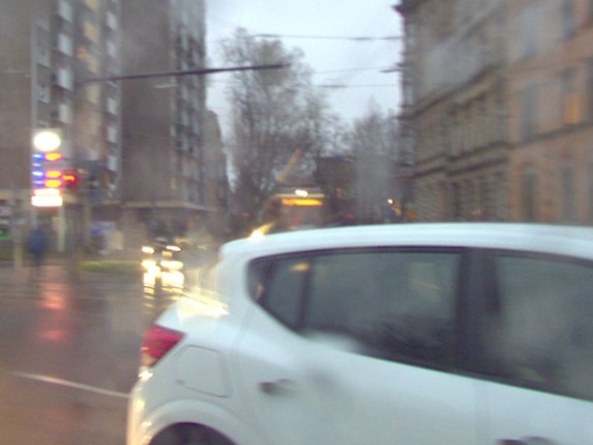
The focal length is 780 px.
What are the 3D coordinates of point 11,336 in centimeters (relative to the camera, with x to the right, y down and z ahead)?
(-438, 171, 1146)

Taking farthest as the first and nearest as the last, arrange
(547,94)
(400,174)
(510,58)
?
(400,174), (510,58), (547,94)

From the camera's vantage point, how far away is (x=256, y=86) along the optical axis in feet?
71.8

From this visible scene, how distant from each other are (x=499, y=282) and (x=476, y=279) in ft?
0.31

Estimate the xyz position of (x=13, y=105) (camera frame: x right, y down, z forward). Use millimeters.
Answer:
(-21131, -8543, 55800)

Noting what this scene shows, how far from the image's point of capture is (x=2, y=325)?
11574 millimetres

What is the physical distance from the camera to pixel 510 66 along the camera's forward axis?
37344 mm

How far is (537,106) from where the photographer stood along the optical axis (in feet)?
112

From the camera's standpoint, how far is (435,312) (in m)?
3.14

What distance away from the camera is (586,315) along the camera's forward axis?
253 centimetres

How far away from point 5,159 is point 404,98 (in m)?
29.8

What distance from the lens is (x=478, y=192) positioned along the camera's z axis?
140 feet

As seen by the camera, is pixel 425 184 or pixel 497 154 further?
pixel 425 184

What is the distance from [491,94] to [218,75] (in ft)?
71.0

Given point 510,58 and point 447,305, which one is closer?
point 447,305

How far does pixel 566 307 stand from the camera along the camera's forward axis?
8.44ft

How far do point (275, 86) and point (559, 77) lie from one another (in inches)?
591

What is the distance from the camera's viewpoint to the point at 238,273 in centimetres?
332

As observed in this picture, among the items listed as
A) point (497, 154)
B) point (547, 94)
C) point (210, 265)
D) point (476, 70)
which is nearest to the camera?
point (210, 265)

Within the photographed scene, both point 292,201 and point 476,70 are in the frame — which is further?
point 476,70

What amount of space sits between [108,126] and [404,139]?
32803mm

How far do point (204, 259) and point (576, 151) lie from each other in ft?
96.4

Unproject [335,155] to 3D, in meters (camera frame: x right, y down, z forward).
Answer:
(2.18, -3.86, 47.25)
